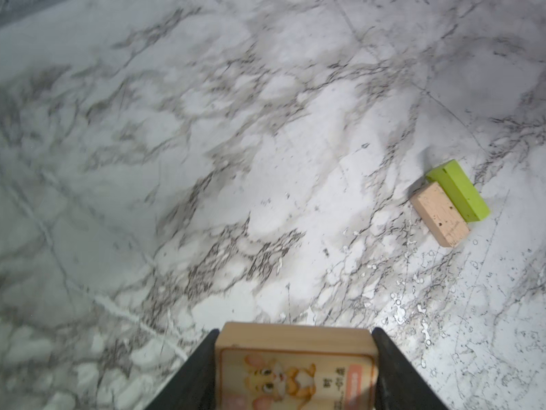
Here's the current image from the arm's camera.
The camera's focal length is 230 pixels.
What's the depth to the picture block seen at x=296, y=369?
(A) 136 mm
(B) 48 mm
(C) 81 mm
(C)

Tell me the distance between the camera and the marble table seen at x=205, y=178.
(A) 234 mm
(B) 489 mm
(A)

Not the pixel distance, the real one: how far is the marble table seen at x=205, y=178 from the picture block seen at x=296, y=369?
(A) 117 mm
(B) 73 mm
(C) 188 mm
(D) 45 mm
(C)

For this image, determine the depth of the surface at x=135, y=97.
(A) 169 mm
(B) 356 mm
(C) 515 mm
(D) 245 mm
(D)

